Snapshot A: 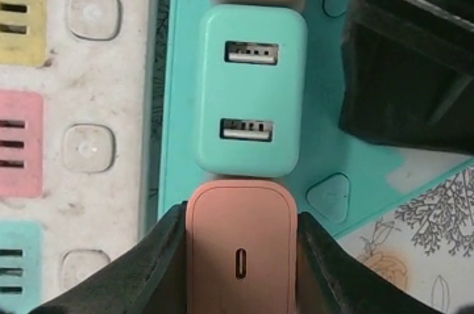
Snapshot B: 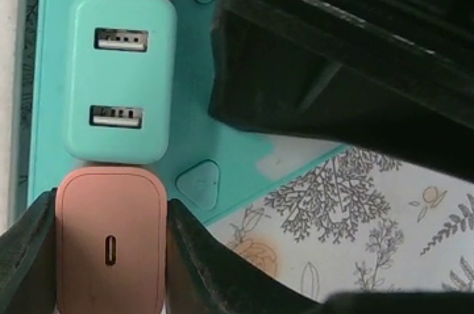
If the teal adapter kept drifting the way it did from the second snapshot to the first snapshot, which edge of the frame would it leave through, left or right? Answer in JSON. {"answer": "right"}
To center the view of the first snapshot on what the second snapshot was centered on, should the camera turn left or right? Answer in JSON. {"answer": "right"}
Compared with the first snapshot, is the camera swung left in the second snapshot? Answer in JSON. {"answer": "no"}
